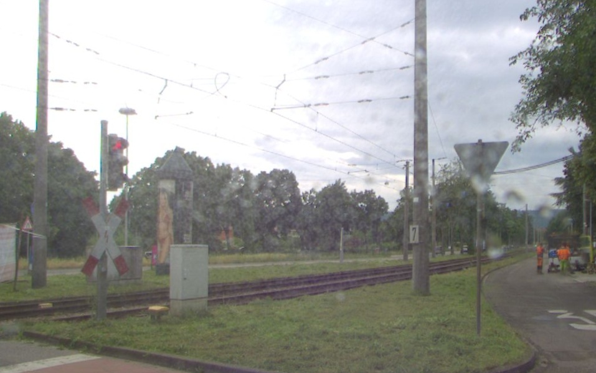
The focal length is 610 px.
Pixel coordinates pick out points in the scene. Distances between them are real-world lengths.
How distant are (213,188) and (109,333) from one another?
67972mm

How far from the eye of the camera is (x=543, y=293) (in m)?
20.9

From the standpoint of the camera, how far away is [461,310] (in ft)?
40.6

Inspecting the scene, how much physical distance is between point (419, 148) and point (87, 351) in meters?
11.8

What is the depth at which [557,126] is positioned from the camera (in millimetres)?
24310

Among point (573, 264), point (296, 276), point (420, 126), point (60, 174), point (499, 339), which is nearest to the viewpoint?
point (499, 339)

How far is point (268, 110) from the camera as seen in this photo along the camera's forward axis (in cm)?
1822

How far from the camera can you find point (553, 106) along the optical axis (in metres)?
24.1

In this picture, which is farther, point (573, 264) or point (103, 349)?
point (573, 264)

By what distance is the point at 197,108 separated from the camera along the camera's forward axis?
68.8 ft

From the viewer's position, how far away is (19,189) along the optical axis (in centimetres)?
5573

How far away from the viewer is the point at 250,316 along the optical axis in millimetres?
11712

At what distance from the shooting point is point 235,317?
37.0 ft

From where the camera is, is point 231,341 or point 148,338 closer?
point 231,341

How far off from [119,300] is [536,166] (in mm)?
42452

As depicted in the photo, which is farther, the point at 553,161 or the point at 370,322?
the point at 553,161

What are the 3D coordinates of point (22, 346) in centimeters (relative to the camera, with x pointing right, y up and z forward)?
(-403, -226, 898)

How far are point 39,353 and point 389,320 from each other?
19.6ft

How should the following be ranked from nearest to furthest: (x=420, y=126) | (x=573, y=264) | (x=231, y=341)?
1. (x=231, y=341)
2. (x=420, y=126)
3. (x=573, y=264)

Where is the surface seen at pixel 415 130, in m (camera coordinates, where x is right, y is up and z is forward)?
(3.49, 1.56, 18.09)

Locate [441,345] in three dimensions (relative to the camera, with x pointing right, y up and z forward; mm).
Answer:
(1984, -2099, 8228)

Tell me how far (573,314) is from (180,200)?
1668 centimetres

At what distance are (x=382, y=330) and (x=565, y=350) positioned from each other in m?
2.87
